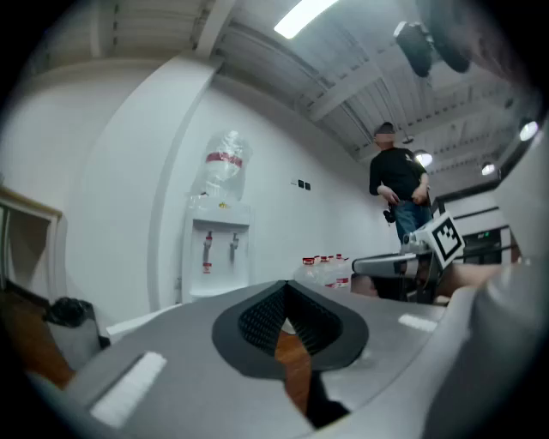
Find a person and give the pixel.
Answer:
[400, 185]

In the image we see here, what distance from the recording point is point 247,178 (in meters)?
1.15

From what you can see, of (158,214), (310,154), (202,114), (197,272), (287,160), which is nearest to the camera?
(197,272)

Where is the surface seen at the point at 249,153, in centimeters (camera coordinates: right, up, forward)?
(-17.0, 39.8, 73.0)

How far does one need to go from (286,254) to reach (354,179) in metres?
2.77

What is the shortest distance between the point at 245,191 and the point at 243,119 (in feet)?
2.83

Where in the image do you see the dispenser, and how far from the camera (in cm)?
[218, 256], 51.6 cm

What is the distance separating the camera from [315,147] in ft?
6.54

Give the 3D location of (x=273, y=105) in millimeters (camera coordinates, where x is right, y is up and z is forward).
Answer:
(-58, 1652, 1544)

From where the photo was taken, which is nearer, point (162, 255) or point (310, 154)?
point (162, 255)

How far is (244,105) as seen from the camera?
4.065 feet

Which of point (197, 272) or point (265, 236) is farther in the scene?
point (265, 236)

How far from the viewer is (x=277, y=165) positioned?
139.9cm

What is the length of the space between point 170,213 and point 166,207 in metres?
0.05

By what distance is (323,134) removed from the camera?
2322 mm

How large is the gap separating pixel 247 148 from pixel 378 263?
80.0 cm

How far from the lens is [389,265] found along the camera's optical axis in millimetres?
155

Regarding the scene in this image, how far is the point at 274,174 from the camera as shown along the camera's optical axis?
1.35 metres

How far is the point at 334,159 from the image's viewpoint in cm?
235.5
